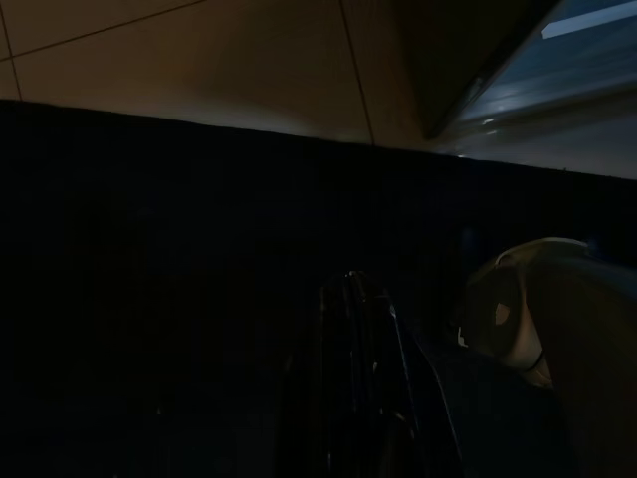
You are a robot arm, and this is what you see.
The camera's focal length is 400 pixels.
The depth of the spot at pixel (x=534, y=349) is 26.9 centimetres.
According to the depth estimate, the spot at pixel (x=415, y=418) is 6.6 centimetres from the camera.
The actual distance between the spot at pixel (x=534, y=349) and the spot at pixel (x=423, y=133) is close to 42.6 centimetres.
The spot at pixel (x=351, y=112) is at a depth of 64.6 centimetres.
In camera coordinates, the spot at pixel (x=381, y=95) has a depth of 64.2 centimetres.
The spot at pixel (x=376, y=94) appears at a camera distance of 64.3 centimetres.
